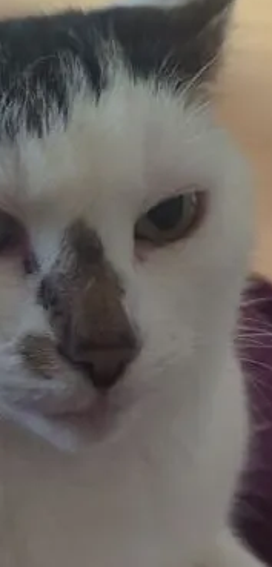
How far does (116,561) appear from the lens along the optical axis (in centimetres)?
71

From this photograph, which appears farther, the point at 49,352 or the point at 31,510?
the point at 31,510

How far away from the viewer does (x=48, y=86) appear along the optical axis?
0.62 meters

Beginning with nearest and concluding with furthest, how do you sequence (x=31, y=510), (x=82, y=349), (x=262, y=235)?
(x=82, y=349), (x=31, y=510), (x=262, y=235)

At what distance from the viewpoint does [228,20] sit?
2.35 feet

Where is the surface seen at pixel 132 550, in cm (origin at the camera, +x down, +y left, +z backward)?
(14, 0, -72)

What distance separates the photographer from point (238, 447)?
2.65ft

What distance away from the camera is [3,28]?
68 centimetres

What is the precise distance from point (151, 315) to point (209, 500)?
206mm

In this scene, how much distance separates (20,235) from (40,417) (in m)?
0.08

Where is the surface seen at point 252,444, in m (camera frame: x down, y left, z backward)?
(0.12, -0.09, -1.05)

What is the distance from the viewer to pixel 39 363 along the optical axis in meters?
0.56

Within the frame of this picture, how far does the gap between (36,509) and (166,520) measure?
0.09 m

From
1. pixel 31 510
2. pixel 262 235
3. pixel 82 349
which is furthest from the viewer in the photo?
pixel 262 235

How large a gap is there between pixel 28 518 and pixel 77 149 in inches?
7.6

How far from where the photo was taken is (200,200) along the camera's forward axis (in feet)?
2.13

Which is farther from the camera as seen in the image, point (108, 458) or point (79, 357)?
point (108, 458)

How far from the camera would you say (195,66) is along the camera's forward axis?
0.70 metres

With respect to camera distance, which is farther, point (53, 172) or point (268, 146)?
point (268, 146)

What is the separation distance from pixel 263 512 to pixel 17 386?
20.2 inches

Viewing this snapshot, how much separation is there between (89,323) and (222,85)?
26cm

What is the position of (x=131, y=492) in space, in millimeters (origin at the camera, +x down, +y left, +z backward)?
(105, 2, -703)

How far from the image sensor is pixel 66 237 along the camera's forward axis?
0.59m
